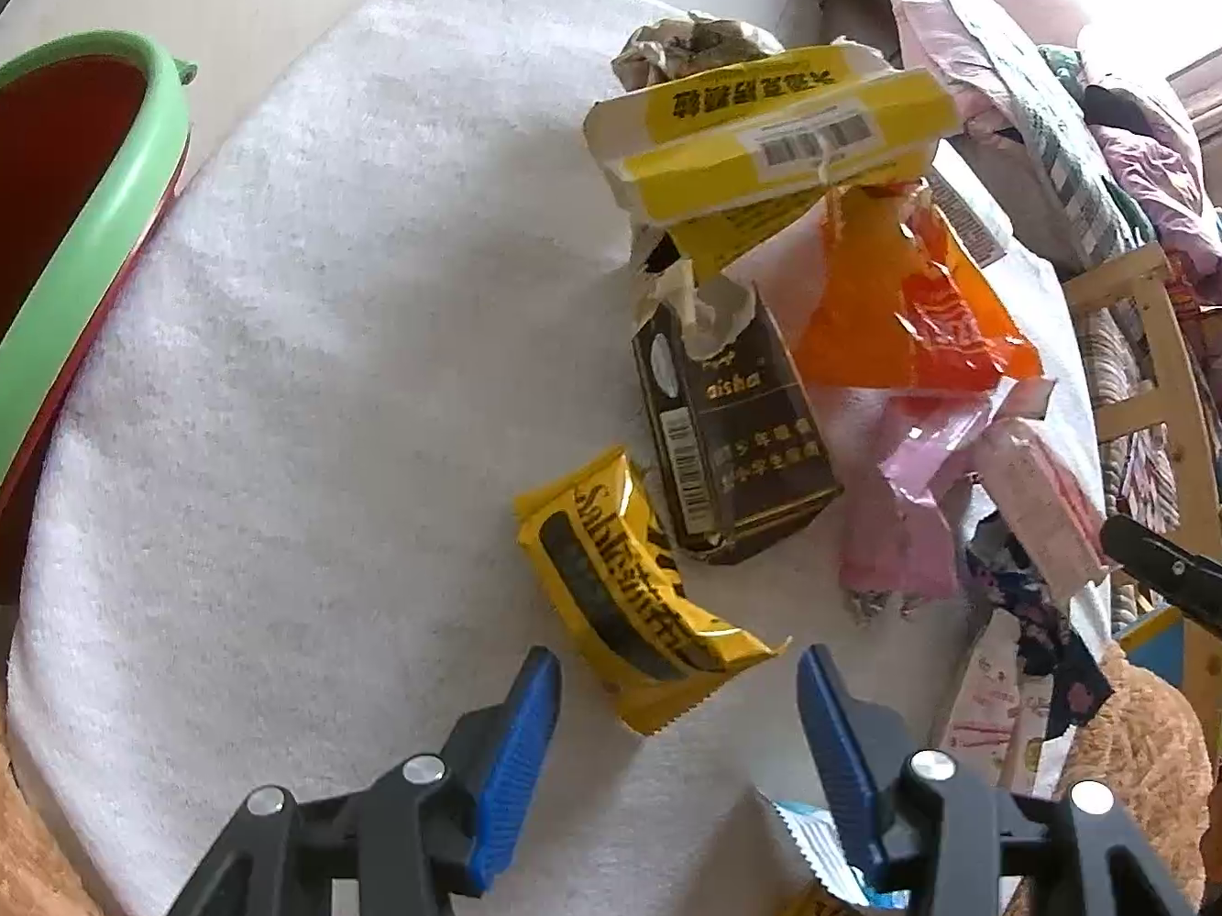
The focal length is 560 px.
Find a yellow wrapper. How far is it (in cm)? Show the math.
Location: (635, 589)
Endpoints: (567, 474), (712, 695)
Apparent span = sqrt((712 - 567)^2 + (695 - 474)^2) = 264 px
Real span: about 5.9 cm
Depth = focal length * real span / apparent span = 560 * 5.9 / 264 = 12.5 cm
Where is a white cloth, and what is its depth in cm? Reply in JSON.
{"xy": [319, 401], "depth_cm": 12.1}
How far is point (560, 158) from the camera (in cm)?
17.0
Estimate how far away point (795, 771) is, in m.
0.166
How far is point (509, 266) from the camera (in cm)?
15.4
